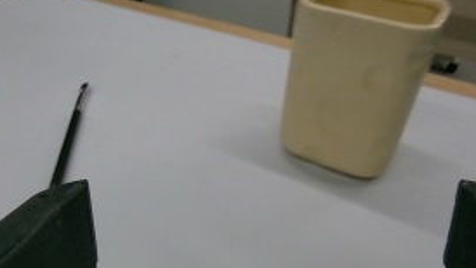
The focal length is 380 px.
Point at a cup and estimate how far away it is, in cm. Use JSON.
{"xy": [367, 26], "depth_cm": 20.2}
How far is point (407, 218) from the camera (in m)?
0.24
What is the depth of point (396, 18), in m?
0.26
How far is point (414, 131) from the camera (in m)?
0.32
